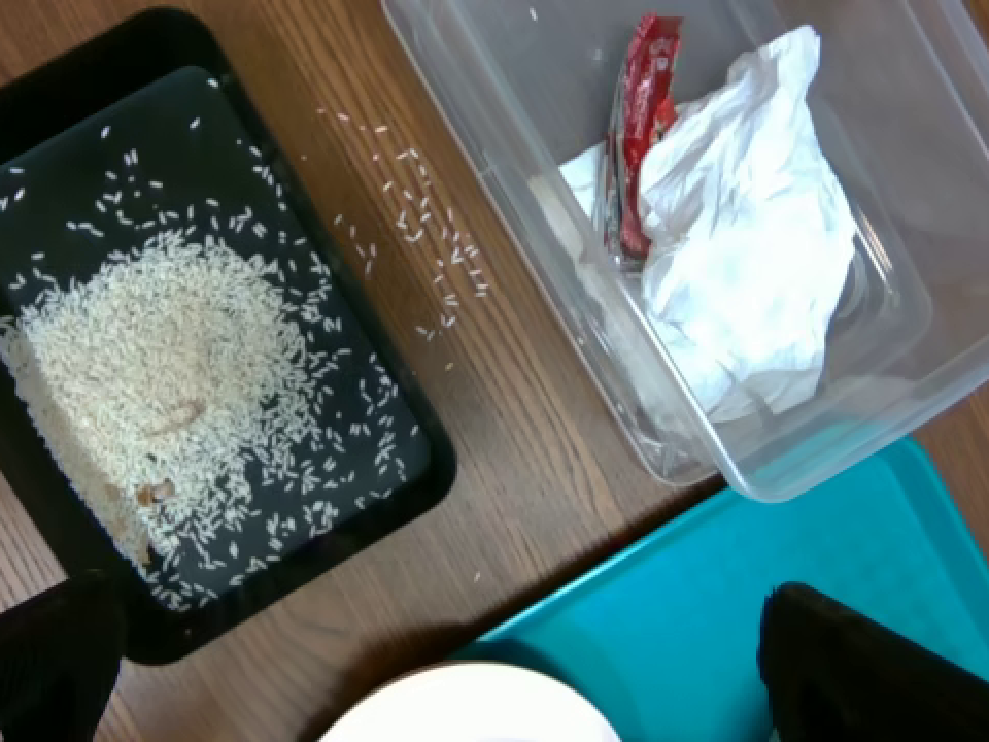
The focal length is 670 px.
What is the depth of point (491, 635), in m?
0.358
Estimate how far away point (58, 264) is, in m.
0.341
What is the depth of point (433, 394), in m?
0.361
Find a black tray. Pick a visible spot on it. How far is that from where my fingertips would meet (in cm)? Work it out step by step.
Where the fingertips would meet: pixel (439, 610), depth ≈ 9.5 cm
Black tray: pixel (143, 75), depth ≈ 33.8 cm
Ahead = object depth - fingertip depth = 33.8 - 9.5 = 24.3 cm
Right of the fingertips ≈ -15.3 cm
Down from the fingertips ≈ -18.5 cm
Distance = √(ahead² + right² + down²) = √(24.3² + (-15.3)² + (-18.5)²) = 34.2 cm
